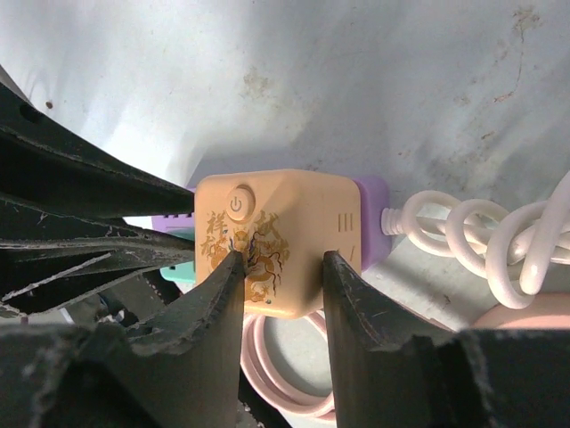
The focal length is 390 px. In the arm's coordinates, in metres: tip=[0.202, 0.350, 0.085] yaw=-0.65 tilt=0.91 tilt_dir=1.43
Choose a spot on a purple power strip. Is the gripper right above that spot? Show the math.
Purple power strip: pixel (373, 187)
Where the gripper would land: (284, 260)
Error right in the picture ≈ 0.011 m
Error up in the picture ≈ 0.025 m
Picture right, in the arm's axes = (cos(yaw), sin(yaw)) = (cos(-0.65), sin(-0.65)) = (0.796, -0.605)
Picture up, in the arm's axes = (-sin(yaw), cos(yaw)) = (0.605, 0.796)
Move = error right · picture right + error up · picture up = 0.011 · (0.796, -0.605) + 0.025 · (0.605, 0.796) = (0.024, 0.013) m
New position = tip + move = (0.202, 0.350) + (0.024, 0.013) = (0.226, 0.363) m
Length of the move = √(0.024² + 0.013²) = 0.027 m
Lined up (within 0.02 m)? 0.027 ≥ 0.02, so no
